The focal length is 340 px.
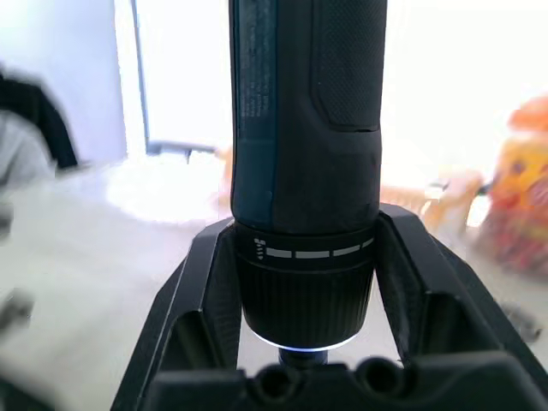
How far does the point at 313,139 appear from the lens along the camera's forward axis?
69 millimetres

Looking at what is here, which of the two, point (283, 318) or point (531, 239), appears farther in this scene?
point (531, 239)

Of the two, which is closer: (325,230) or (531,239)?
(325,230)

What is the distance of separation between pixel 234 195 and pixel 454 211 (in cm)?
41.7

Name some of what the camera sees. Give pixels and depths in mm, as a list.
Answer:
- barrel [304,112]: 68 mm

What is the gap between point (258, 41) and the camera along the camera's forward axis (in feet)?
0.218

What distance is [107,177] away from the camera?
2.468 ft

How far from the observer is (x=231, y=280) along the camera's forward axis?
8.3cm

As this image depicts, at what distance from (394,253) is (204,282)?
4.1 centimetres

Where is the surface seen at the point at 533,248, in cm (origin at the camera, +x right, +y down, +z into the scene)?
(32.6, 5.5, 41.0)

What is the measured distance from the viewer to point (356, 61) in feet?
0.223

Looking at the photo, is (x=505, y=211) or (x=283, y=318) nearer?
(x=283, y=318)

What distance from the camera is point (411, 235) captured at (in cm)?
7.3

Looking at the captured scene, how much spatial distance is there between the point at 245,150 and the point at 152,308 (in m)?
0.038

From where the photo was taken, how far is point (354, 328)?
9.3cm

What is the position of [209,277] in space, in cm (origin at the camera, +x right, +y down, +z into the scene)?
(-1.3, 1.5, 6.8)

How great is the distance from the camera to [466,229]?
419 mm

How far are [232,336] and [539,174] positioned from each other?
0.451 meters
